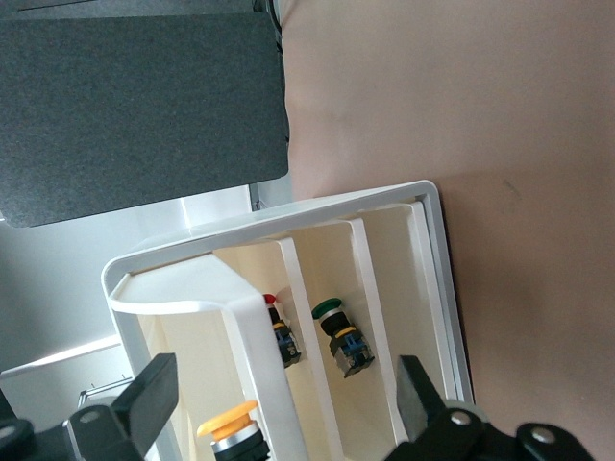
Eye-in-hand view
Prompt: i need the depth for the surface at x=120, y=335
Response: 26.2 centimetres

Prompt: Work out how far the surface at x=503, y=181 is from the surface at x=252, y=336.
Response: 24.0 centimetres

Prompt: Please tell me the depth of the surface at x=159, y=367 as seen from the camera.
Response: 13.6 centimetres

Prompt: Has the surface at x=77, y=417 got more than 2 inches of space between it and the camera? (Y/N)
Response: Y

